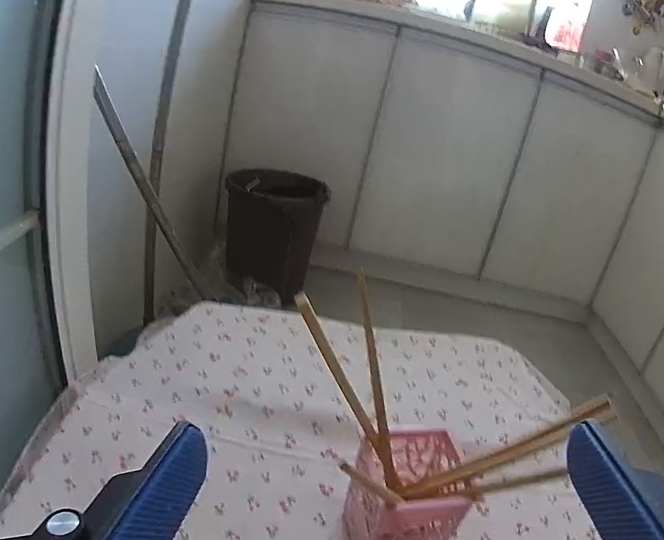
Input: Say the depth of the point at 449,216. Use m. Use a full sentence.
Output: From the lens, the point at 449,216 is about 1.29 m away.
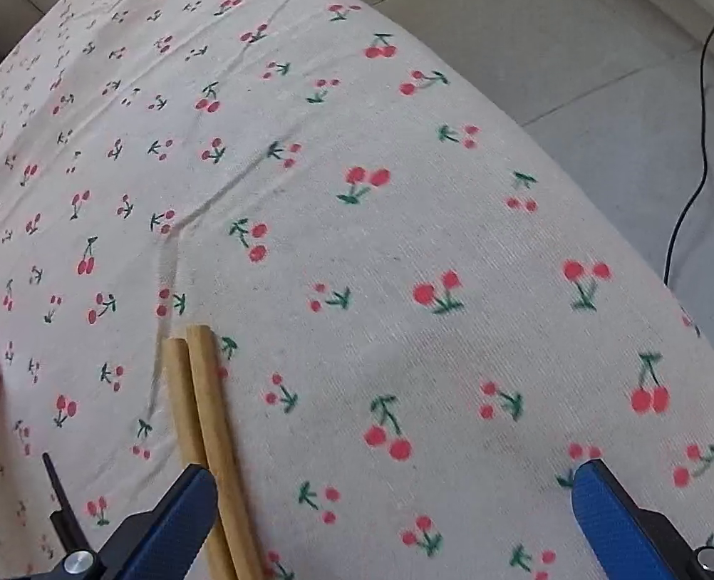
Input: Say the depth of the point at 212,21. Use m. Use a full sentence.
Output: From the lens, the point at 212,21 is about 0.20 m away.
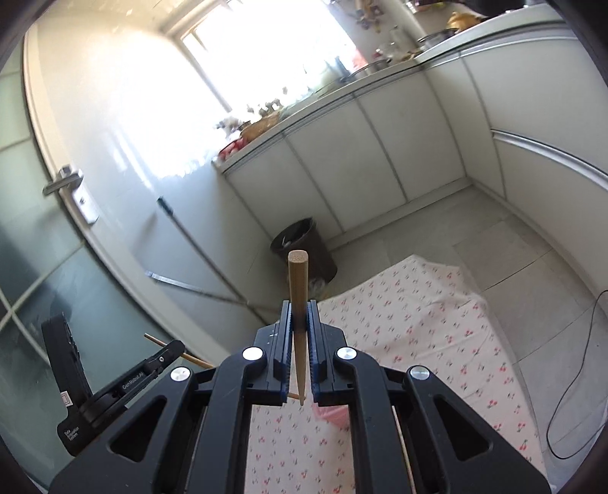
Input: Say the depth of the point at 296,129. Use m. Use a full sentence.
Output: From the lens, the point at 296,129 is about 1.04 m away.
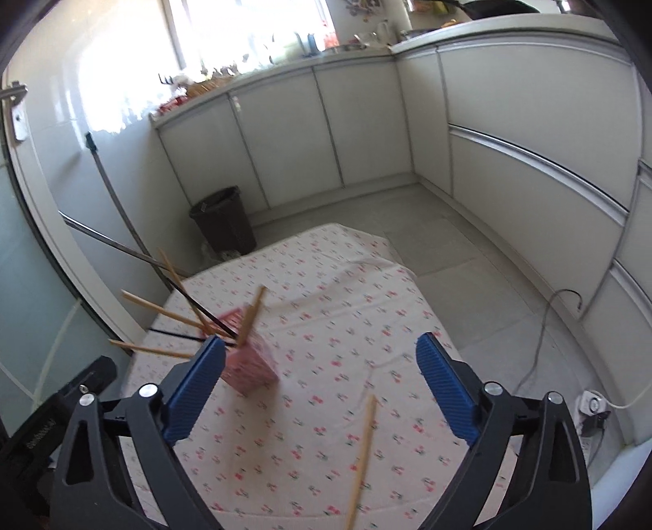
Input: Say the depth of the point at 199,396. Use m. Use a full sentence.
Output: From the lens, the point at 199,396 is about 0.08 m away.
